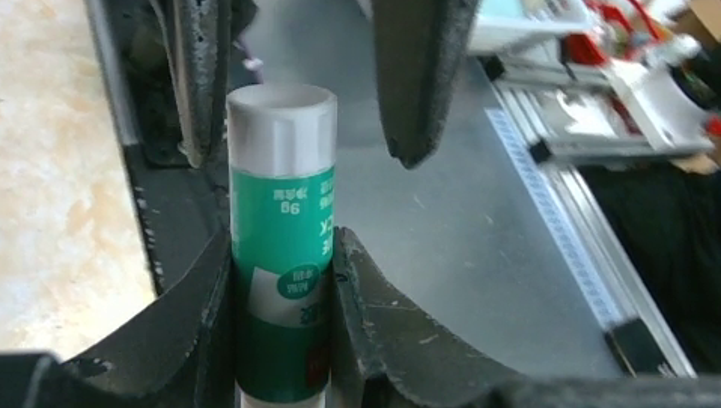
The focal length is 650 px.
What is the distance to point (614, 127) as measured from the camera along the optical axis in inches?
39.02

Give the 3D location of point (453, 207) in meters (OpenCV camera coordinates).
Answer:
(0.093, 0.002, 0.682)

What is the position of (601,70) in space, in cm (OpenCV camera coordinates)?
(36.3, -20.6, 102.3)

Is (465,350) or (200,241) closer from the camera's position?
(465,350)

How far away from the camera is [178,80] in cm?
10.1

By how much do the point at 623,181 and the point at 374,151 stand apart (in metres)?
0.469

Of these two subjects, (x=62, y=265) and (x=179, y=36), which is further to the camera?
(x=62, y=265)

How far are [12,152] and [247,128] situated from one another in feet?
1.273

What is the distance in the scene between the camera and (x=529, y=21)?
774mm

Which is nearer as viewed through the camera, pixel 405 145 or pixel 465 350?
pixel 465 350

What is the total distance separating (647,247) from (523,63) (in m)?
0.302

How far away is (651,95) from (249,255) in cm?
101.6

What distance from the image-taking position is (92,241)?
431 mm

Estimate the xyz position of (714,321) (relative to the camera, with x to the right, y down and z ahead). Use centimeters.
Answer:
(46.2, 15.3, 92.3)

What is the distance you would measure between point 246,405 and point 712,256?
3.088ft

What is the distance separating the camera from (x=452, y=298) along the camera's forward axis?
614 millimetres

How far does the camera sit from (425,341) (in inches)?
3.53

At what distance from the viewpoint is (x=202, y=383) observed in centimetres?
8.2

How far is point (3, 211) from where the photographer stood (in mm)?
402

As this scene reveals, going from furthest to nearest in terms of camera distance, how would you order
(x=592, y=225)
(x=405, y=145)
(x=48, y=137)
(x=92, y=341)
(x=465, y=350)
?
(x=592, y=225), (x=48, y=137), (x=92, y=341), (x=405, y=145), (x=465, y=350)

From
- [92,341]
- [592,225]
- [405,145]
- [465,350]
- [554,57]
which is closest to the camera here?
[465,350]

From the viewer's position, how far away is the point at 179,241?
0.468 meters

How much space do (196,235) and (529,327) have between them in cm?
34.8
